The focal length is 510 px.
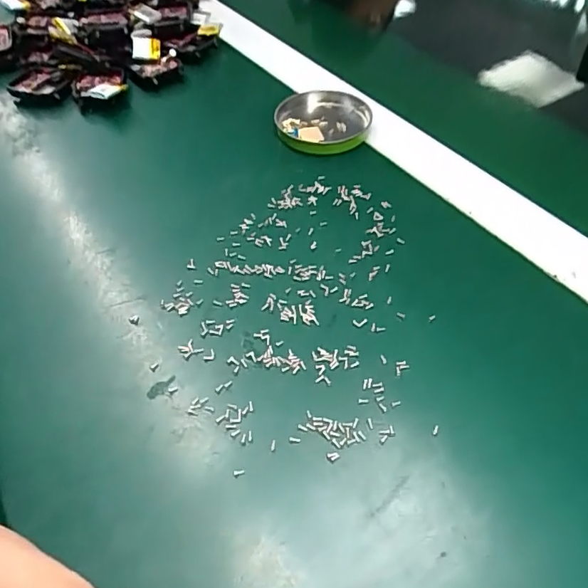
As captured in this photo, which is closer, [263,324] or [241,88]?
[263,324]

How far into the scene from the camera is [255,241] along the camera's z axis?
28.7 cm

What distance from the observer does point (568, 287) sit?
26.3 cm

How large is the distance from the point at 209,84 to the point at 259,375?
0.912ft

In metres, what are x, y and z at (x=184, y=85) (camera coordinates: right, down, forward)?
(-0.086, -0.163, 0.399)

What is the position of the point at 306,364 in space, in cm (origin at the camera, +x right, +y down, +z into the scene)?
(0.6, 3.2, 23.6)

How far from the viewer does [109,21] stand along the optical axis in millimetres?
418

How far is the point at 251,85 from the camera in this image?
16.36 inches

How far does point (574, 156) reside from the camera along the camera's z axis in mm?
1000

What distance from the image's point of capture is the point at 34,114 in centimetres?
38.9

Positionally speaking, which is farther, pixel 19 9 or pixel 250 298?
pixel 19 9

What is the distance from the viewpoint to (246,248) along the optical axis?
0.28 m

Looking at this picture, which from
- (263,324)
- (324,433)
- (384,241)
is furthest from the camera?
(384,241)

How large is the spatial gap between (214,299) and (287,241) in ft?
0.17

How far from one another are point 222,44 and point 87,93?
121 mm

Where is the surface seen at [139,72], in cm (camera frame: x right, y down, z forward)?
(-12.0, -17.2, 39.7)

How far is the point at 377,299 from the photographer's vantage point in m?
0.26

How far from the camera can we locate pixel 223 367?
23.7cm

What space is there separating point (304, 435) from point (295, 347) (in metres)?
0.04

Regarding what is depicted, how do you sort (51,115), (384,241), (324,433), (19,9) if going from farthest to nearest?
(19,9) → (51,115) → (384,241) → (324,433)

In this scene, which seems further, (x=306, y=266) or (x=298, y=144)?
(x=298, y=144)

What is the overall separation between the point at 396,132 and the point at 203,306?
196mm

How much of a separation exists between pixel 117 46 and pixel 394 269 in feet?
0.98
